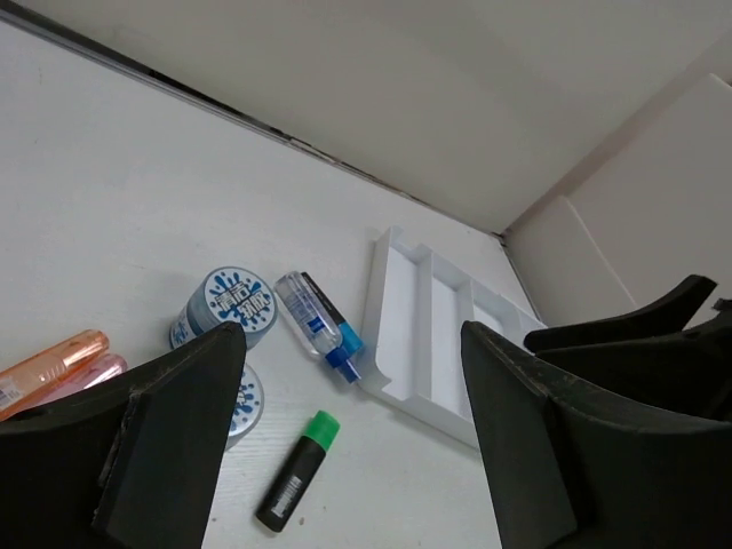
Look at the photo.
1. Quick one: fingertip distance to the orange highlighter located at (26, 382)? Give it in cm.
25.2
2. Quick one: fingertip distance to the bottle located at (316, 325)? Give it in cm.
30.2
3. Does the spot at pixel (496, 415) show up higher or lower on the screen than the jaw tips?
lower
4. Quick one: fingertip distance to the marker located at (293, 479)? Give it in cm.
25.2
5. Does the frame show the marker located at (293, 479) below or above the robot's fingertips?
below
